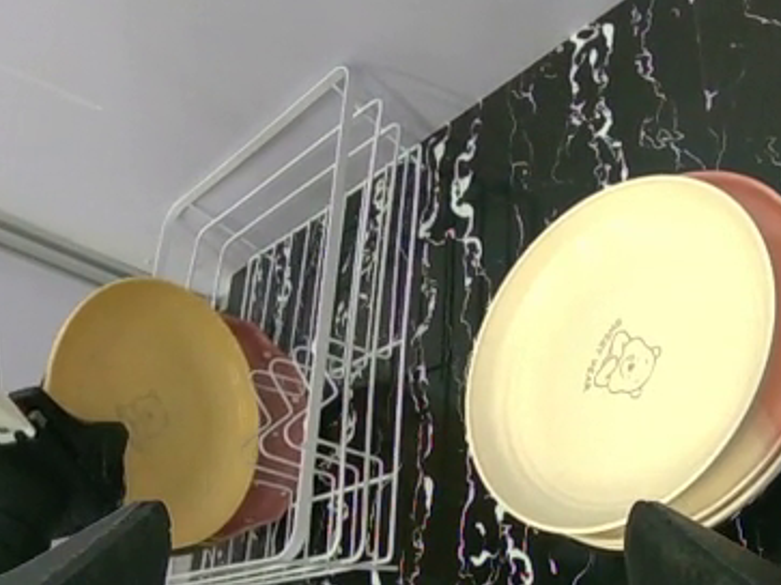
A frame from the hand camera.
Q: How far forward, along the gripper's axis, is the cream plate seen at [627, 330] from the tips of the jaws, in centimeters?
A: 25.1 cm more.
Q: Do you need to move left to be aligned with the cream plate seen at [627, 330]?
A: Nope
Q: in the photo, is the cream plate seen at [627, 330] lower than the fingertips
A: Nope.
